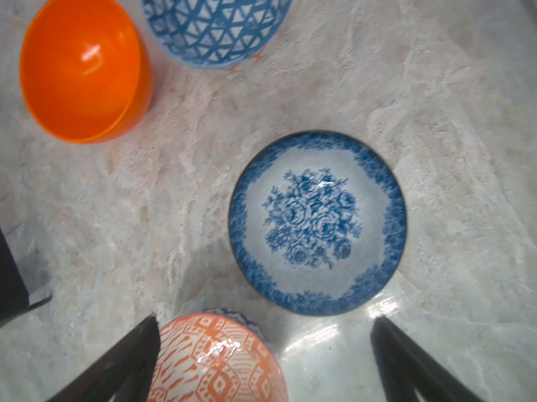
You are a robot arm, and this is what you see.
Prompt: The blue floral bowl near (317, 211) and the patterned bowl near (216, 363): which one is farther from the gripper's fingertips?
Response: The patterned bowl.

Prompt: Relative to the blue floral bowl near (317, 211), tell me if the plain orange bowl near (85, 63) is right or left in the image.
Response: Left.

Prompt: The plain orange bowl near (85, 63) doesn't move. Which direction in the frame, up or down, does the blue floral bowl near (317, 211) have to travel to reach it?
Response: Up.

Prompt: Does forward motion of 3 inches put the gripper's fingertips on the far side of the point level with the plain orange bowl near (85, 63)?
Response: No.

